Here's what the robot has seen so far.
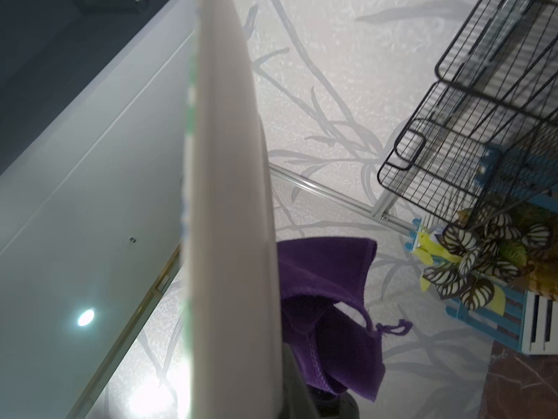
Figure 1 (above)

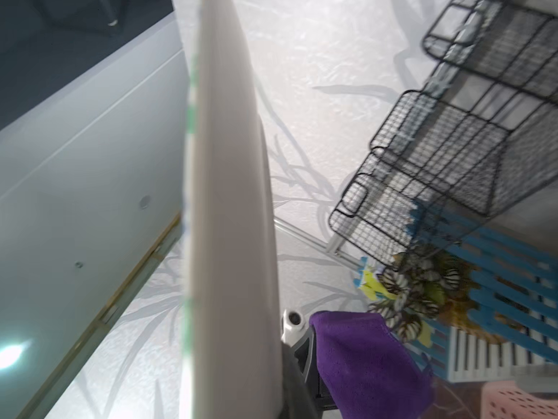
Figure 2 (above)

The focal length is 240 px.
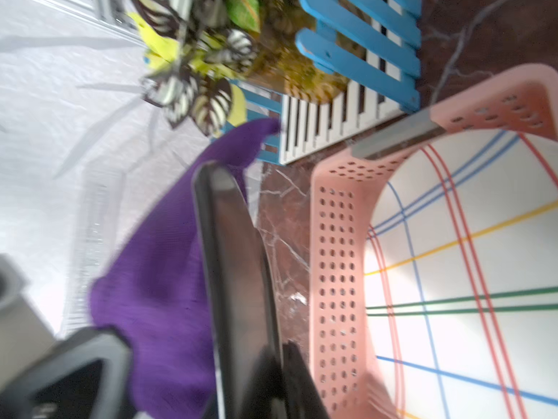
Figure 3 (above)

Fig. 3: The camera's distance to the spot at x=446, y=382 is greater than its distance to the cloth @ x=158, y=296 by 8.9 centimetres.
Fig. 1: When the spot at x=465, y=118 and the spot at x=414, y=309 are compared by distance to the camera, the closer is the spot at x=465, y=118.
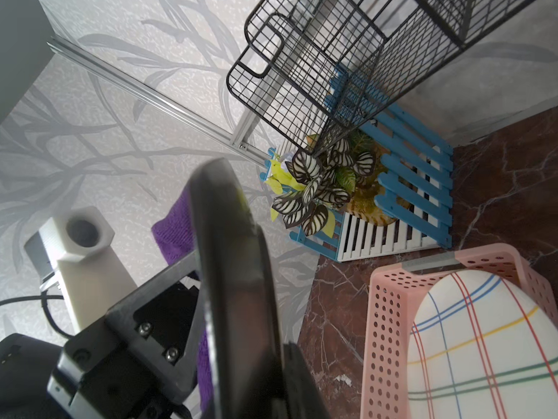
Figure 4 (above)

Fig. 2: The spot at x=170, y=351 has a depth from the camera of 77.3 centimetres.
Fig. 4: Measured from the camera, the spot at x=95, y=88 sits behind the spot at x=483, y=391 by 39.6 centimetres.
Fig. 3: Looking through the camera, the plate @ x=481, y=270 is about 17.7 centimetres away.
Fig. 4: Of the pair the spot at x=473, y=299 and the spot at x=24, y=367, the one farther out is the spot at x=473, y=299.
